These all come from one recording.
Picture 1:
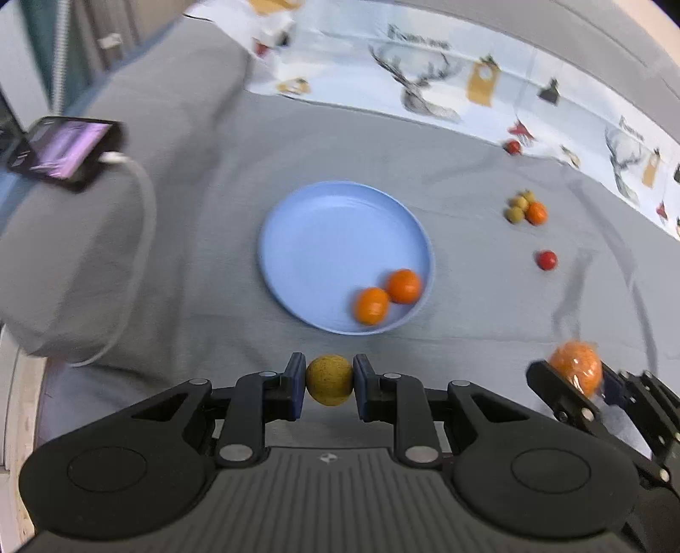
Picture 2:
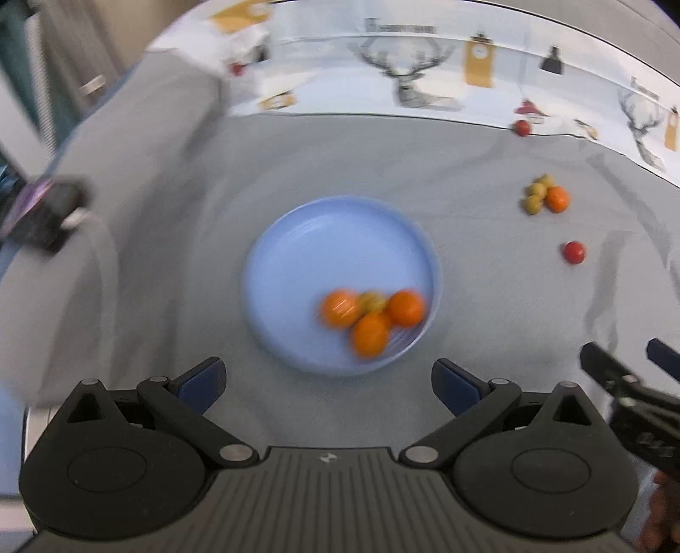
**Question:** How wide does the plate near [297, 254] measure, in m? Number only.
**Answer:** 0.198

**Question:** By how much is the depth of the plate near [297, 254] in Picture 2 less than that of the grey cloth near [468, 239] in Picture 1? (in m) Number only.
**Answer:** 0.060

